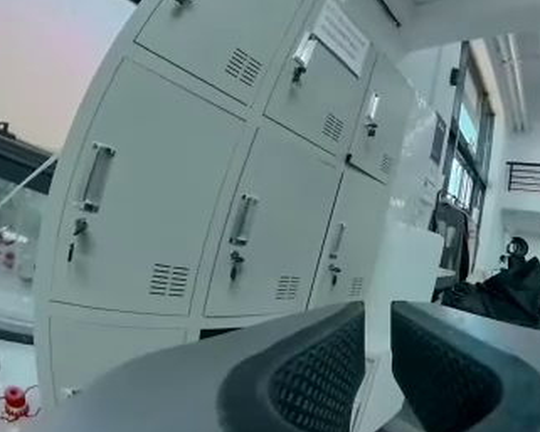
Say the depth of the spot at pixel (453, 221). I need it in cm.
217.2cm
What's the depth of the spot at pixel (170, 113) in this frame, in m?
0.521m
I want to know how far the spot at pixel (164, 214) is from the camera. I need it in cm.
56.1cm
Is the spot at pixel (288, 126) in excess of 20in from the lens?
yes
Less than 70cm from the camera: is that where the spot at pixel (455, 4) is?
no
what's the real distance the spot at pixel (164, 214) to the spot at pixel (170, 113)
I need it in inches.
8.0in
